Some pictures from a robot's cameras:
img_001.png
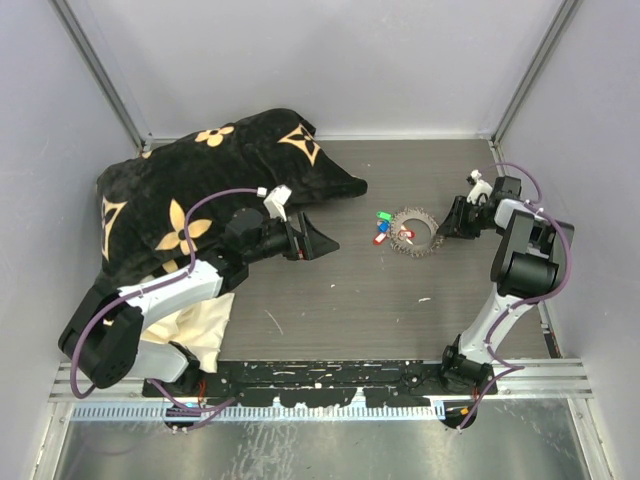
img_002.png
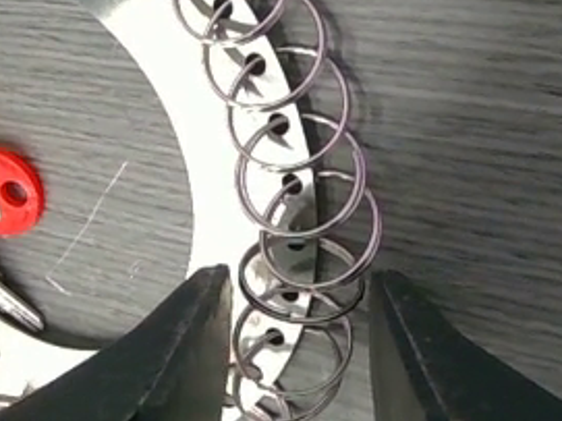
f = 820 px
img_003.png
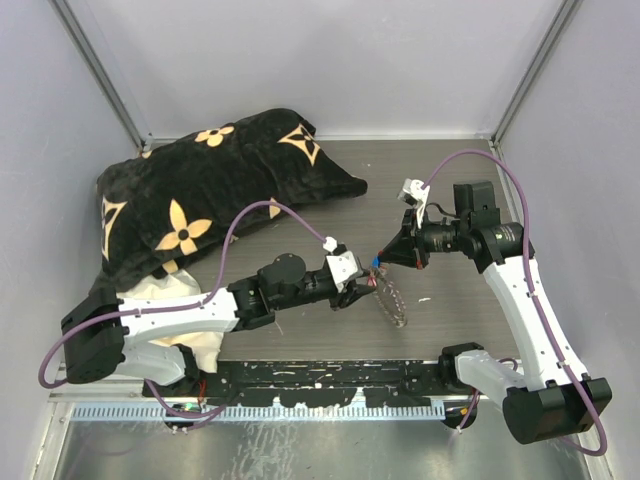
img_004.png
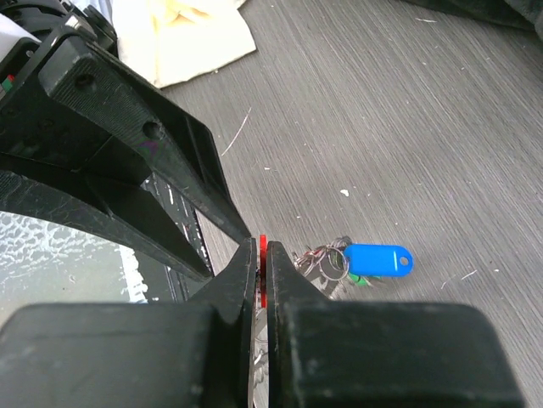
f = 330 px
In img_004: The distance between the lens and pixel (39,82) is 12.7 cm.
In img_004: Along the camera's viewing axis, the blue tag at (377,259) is 22.8 cm out.
